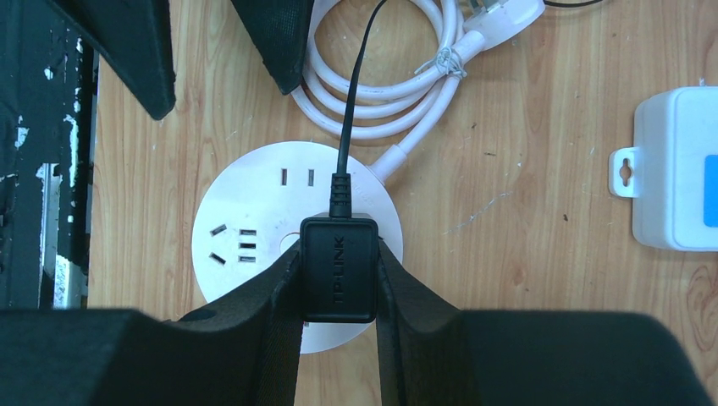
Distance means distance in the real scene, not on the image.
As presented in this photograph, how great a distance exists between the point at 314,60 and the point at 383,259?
0.443ft

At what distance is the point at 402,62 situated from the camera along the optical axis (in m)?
0.21

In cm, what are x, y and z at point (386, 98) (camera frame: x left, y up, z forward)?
(-1.7, 5.8, 20.5)

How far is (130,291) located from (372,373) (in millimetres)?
157

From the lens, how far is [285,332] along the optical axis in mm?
91

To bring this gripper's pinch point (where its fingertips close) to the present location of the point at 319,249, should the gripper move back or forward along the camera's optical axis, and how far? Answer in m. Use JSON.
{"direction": "back", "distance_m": 0.030}

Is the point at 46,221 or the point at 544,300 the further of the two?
the point at 46,221

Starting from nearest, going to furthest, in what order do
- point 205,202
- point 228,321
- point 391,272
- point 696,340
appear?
point 228,321 → point 391,272 → point 205,202 → point 696,340

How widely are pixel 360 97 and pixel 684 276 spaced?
0.674ft

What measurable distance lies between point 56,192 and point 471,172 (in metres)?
0.26

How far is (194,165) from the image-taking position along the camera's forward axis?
0.724 feet

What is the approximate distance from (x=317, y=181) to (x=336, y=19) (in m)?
0.11

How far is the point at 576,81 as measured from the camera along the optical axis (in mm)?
203

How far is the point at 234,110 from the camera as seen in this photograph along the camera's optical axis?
0.717 ft

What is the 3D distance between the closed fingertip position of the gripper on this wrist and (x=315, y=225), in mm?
33

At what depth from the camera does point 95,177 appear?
22.6cm

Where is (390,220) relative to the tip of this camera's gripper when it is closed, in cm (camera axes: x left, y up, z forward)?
(-2.2, 1.1, 1.8)

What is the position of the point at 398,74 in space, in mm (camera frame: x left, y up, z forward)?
(-25, 74, 211)

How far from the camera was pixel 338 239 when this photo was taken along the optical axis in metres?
0.12

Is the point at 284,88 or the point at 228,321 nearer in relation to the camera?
the point at 228,321

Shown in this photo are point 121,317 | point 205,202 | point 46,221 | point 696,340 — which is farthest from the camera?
point 46,221

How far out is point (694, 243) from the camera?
0.560 feet

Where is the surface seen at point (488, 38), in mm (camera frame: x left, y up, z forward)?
(-66, 81, 179)

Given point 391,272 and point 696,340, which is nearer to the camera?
point 391,272

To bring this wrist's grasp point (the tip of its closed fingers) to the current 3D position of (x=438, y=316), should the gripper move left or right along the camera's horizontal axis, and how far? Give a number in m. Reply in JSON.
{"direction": "right", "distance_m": 0.022}

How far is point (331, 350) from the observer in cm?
21.5

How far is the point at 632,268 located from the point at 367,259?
0.17 metres
